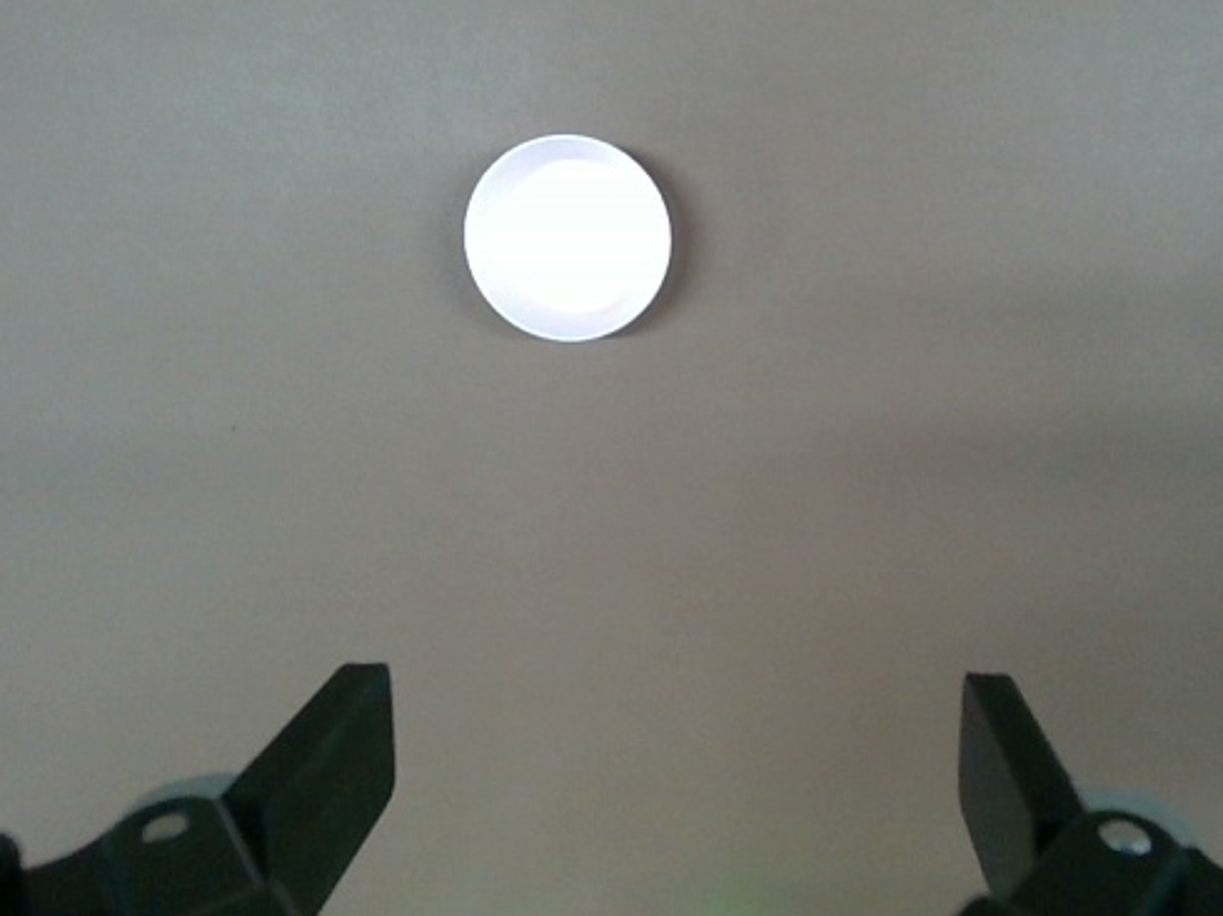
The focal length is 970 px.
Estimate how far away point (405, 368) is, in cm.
61.3
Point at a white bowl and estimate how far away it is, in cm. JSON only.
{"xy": [567, 220], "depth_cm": 59.7}
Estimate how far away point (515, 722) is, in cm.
65.6
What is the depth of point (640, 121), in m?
0.59
